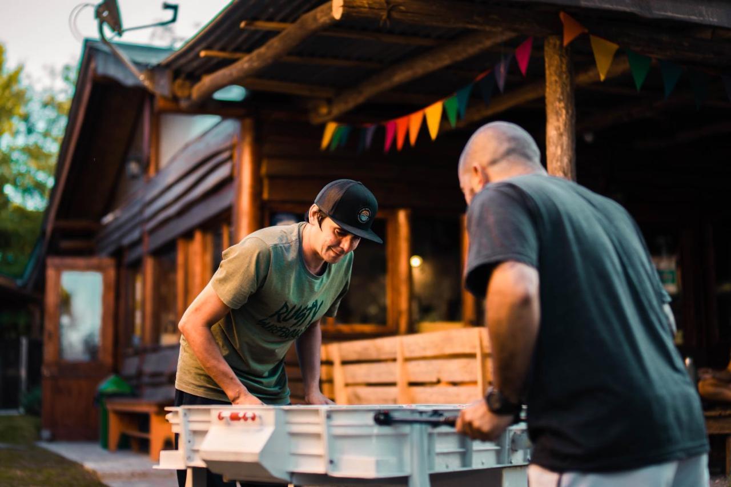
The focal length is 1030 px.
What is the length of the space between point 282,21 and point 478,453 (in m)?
4.75

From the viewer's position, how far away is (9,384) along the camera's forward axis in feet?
90.9

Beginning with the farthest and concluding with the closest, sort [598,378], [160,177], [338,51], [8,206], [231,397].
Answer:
[8,206] > [160,177] > [338,51] > [231,397] > [598,378]

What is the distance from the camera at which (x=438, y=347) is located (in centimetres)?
779

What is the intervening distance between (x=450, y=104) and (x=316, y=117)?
1912 mm

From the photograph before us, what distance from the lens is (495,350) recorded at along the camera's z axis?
2.44m

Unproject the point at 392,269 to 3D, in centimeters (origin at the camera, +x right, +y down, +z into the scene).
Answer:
(27, 27, 1045)

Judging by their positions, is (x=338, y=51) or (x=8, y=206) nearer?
(x=338, y=51)

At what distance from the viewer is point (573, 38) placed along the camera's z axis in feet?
21.5

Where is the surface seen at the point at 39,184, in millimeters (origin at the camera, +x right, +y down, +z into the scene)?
(-12309, -2218, 39000)

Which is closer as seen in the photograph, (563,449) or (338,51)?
(563,449)

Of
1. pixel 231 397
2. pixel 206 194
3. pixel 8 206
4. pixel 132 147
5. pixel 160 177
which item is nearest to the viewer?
pixel 231 397

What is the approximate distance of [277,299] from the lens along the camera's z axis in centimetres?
411

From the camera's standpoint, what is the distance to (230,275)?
3955 mm

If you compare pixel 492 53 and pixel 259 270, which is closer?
pixel 259 270

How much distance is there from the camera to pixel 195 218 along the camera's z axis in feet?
39.3

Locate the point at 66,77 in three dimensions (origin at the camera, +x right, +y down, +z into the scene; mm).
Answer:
(-13109, -7262, 45344)

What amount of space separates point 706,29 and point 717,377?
2.40 m

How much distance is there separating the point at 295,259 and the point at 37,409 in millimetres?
19279

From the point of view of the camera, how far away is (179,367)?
437 cm

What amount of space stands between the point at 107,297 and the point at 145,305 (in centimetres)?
197

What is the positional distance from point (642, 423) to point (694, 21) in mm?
4741

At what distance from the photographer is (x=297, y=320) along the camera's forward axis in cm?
429
